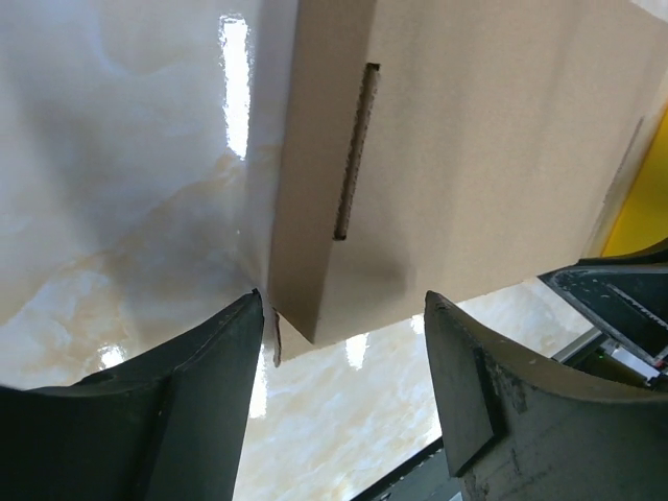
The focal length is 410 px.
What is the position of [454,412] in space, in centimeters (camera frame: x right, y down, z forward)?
(3.0, 4.3, 10.7)

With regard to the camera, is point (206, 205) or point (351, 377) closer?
point (206, 205)

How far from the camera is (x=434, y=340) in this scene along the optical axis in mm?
131

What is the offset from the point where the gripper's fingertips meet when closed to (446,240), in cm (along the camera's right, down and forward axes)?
(4.0, -2.3, 0.8)

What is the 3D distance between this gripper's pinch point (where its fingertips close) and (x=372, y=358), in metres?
0.090

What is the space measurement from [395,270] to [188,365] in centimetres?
8.3

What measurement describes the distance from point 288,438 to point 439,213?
0.481ft

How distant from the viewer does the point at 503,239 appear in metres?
0.186

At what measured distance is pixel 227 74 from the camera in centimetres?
11.4

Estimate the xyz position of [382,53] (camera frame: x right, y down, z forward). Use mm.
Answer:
(11, -50, 102)

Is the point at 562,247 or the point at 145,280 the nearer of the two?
the point at 145,280

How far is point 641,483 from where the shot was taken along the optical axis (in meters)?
0.045

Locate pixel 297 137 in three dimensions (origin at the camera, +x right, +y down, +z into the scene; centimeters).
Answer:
(-1.3, -3.5, 12.7)

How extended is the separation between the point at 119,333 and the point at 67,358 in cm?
1.6

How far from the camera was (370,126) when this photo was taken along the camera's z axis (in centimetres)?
11.0

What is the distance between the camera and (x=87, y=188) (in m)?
0.106

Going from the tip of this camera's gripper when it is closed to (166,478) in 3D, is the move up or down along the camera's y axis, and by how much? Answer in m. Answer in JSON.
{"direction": "down", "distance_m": 0.022}

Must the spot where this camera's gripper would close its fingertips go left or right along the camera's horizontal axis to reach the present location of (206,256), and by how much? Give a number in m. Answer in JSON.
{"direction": "left", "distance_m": 0.045}

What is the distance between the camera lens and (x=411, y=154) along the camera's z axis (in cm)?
12.5

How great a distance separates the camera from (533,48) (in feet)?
0.448

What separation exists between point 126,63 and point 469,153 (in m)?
0.107

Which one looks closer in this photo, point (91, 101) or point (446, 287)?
point (91, 101)

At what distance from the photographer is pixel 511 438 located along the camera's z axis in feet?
0.233

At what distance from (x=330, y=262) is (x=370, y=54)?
5.9 centimetres

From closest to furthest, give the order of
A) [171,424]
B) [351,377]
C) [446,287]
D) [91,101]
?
1. [171,424]
2. [91,101]
3. [446,287]
4. [351,377]

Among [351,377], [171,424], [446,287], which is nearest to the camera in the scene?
[171,424]

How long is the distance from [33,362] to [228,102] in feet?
0.311
